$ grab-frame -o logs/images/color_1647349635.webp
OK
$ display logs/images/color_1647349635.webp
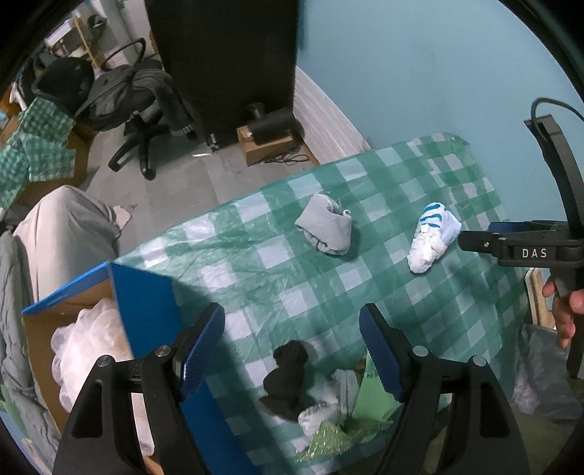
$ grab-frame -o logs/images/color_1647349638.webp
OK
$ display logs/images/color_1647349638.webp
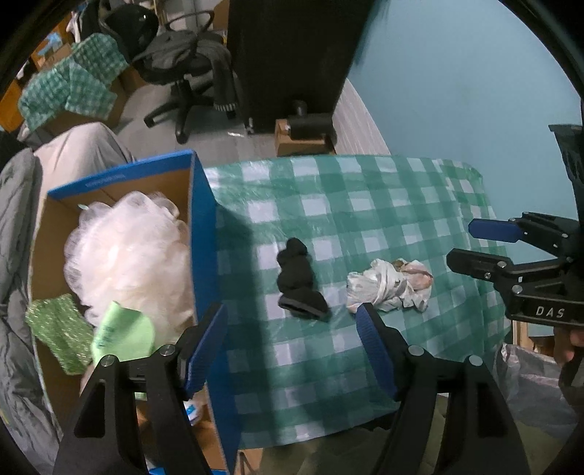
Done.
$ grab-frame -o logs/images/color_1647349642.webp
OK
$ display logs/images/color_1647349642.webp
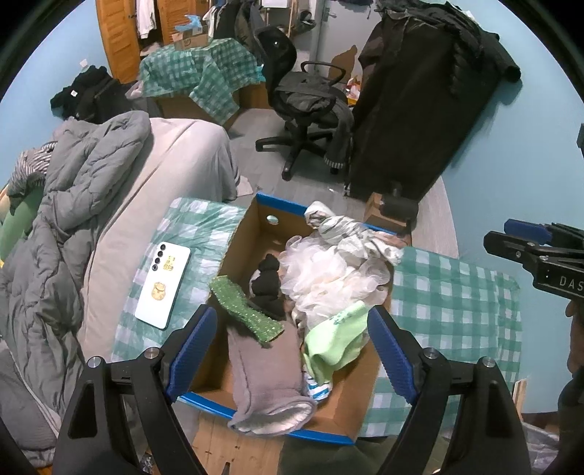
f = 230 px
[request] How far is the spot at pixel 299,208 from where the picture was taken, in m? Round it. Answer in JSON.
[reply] {"result_m": 0.32}
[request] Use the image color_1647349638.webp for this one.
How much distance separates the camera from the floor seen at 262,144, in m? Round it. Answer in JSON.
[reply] {"result_m": 1.12}
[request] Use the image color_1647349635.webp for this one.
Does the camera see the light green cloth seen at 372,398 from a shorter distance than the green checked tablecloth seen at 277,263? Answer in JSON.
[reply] {"result": true}
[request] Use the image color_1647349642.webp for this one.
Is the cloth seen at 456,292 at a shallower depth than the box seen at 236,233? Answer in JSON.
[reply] {"result": false}
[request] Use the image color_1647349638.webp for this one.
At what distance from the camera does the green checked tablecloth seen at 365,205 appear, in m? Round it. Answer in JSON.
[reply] {"result_m": 0.30}
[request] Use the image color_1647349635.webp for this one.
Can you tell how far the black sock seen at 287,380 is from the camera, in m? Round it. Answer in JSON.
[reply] {"result_m": 0.19}
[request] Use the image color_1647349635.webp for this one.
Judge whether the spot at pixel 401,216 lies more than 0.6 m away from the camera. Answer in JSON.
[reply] {"result": false}
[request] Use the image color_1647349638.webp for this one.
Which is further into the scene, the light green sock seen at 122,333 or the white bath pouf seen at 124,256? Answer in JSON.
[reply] {"result": "white bath pouf"}
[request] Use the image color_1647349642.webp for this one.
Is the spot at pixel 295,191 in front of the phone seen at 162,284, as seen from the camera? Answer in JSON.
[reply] {"result": false}
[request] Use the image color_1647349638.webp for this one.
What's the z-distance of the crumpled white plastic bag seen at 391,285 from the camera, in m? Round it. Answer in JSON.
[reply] {"result_m": 0.23}
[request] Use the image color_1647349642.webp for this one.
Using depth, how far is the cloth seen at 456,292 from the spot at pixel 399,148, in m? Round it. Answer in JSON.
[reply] {"result_m": 0.79}
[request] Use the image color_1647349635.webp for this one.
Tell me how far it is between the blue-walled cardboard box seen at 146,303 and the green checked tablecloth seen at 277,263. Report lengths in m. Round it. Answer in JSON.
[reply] {"result_m": 0.14}
